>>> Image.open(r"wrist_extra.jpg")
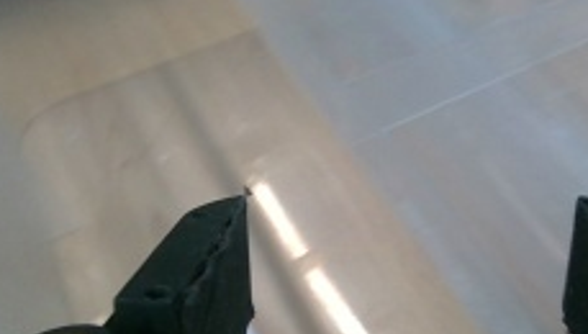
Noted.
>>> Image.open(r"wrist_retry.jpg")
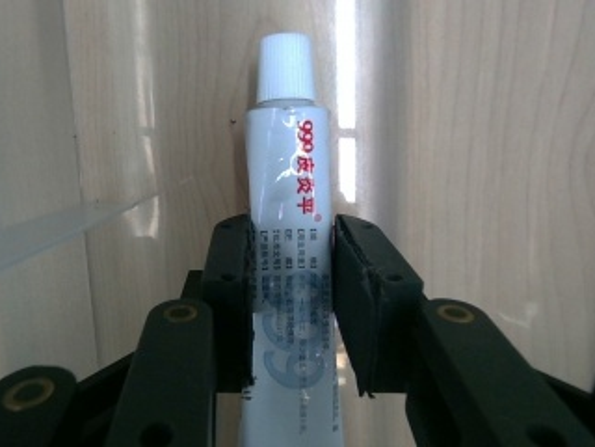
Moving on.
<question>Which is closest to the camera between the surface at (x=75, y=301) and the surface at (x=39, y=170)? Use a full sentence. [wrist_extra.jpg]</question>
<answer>In the comparison between the surface at (x=75, y=301) and the surface at (x=39, y=170), the closer to the camera is the surface at (x=75, y=301).</answer>
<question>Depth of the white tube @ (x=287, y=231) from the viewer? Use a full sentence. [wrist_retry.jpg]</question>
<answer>The camera is separated from the white tube @ (x=287, y=231) by 9.1 cm.</answer>
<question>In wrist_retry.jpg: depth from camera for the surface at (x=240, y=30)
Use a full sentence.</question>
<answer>From where the picture was taken, the surface at (x=240, y=30) is about 11.3 cm away.</answer>
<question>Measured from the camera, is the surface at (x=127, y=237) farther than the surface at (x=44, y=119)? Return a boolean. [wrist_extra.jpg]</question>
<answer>False</answer>
